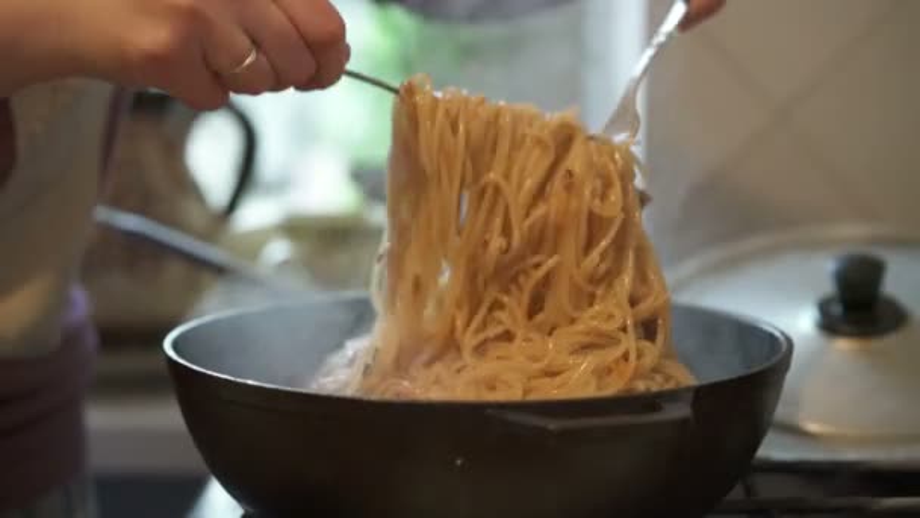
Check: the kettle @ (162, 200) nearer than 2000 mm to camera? Yes
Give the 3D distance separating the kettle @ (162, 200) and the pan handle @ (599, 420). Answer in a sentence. I get 664 mm.
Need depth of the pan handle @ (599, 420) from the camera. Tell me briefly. 818 mm, roughly.
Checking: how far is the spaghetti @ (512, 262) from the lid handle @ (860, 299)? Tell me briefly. Best guess: 209 mm.
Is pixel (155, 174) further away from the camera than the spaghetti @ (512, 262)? Yes
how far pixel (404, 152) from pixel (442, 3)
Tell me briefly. About 345 mm, straight-line.
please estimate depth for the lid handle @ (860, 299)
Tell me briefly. Estimated at 1063 mm.
